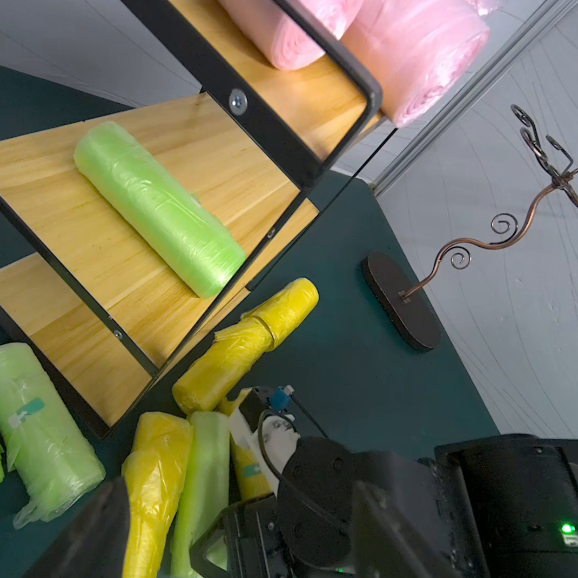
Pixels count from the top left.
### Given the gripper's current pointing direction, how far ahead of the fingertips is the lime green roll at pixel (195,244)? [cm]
18.8 centimetres

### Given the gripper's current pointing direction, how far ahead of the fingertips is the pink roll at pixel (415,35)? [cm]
11.6 centimetres

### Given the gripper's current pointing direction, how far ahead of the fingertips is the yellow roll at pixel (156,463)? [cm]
16.8 centimetres

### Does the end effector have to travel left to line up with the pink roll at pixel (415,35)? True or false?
false

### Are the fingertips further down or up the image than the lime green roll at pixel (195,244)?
down

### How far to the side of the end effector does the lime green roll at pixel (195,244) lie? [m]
left by 0.033 metres

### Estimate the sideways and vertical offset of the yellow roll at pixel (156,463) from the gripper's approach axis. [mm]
left by 77 millimetres, down by 182 millimetres

